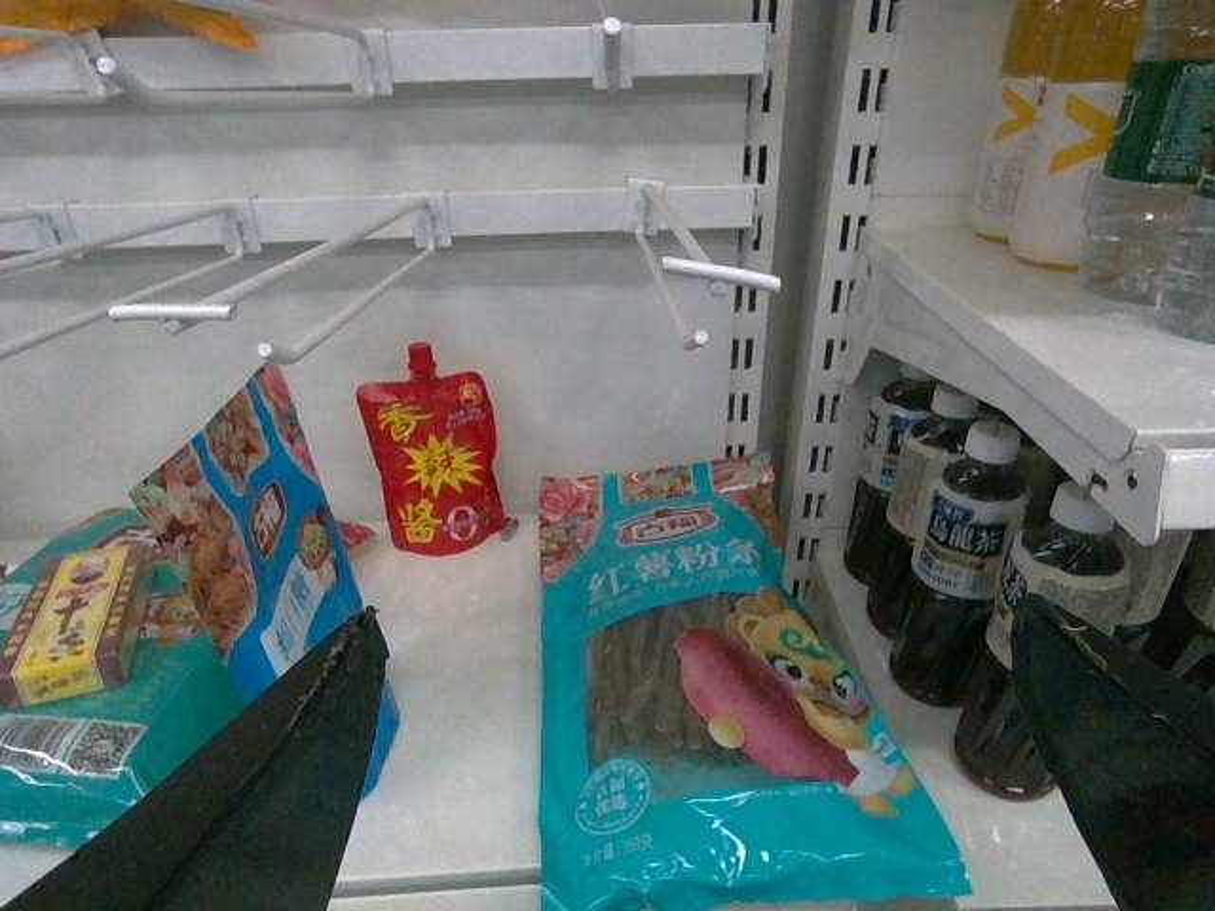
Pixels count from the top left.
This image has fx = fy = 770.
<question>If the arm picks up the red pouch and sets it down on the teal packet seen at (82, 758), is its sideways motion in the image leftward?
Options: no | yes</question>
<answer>yes</answer>
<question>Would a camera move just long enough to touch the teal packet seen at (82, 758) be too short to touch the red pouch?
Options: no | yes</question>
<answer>yes</answer>
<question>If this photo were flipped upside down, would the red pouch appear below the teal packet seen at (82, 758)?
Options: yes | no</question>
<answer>yes</answer>
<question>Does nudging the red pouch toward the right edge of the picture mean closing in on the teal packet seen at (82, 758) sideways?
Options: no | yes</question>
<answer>no</answer>
